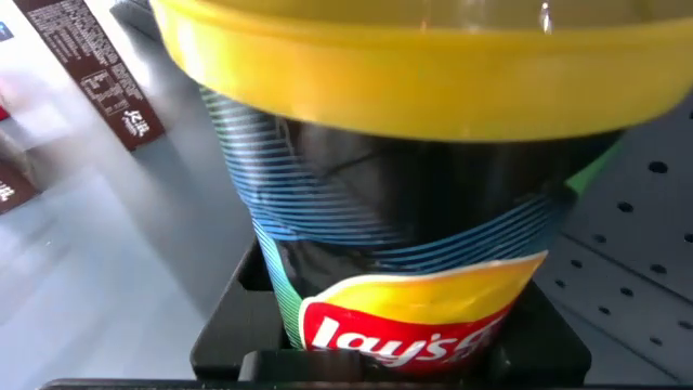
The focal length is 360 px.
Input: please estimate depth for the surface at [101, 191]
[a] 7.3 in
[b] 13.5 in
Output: b
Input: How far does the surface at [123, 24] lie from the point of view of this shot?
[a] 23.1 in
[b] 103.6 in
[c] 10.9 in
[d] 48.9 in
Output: a
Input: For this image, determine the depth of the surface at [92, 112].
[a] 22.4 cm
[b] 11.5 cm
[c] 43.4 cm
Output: c
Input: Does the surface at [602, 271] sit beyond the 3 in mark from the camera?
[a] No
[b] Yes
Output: b
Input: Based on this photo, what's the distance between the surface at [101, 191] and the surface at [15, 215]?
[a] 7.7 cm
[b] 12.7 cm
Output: a
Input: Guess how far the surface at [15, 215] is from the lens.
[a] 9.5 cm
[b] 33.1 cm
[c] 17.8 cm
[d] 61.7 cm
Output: b
